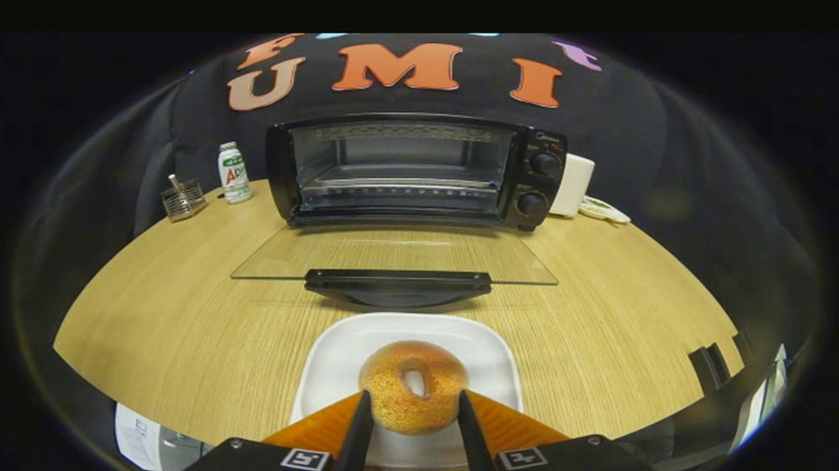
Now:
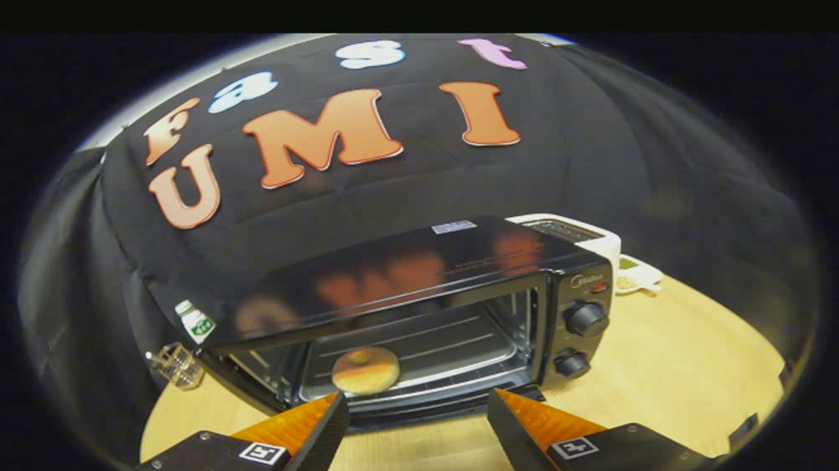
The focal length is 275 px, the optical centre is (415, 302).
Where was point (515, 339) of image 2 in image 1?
[491, 177]
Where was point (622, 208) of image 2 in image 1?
[621, 187]
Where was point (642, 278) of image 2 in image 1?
[611, 215]
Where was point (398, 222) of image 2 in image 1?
hidden
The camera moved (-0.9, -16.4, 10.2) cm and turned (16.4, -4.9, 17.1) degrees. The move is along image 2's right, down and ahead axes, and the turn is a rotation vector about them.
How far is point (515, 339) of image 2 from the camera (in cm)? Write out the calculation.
Match in image 1: (491, 177)
Lens distortion: too large to triangulate
Depth ≈ 26.0 cm
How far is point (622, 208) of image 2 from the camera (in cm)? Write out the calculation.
Match in image 1: (621, 187)
Lens distortion: too large to triangulate
Depth ≈ 67.9 cm
